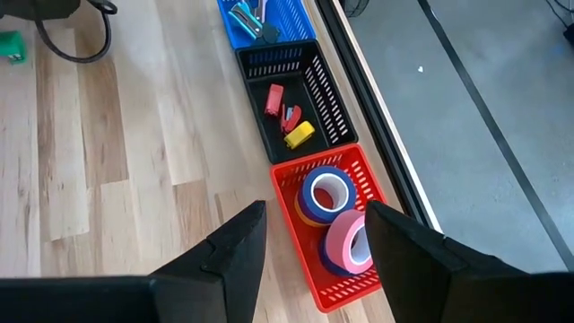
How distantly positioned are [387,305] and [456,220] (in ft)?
4.039

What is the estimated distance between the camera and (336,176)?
327 millimetres

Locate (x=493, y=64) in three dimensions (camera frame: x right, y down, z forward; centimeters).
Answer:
(131.4, -63.0, 185.6)

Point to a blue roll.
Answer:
(327, 192)

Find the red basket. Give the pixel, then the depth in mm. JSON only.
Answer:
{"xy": [340, 290], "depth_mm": 306}

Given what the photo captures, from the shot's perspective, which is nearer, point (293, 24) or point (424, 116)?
point (293, 24)

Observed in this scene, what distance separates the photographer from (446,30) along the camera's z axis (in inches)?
74.12

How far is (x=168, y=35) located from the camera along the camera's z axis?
41.6 centimetres

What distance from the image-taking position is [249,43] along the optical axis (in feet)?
1.383

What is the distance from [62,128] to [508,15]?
2.758 meters

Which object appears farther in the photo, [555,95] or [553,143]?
[555,95]

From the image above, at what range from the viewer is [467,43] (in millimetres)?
1880

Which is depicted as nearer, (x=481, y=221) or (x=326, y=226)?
(x=326, y=226)

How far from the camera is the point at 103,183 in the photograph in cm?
32.6

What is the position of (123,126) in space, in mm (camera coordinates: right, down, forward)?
(-206, -42, 354)

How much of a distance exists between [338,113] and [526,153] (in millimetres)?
1787

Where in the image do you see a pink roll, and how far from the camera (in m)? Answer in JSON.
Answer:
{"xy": [352, 244], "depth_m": 0.299}

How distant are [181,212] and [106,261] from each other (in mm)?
88

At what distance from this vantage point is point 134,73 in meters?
0.383

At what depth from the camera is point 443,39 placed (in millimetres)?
1840

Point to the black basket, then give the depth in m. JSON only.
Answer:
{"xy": [318, 90], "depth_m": 0.397}
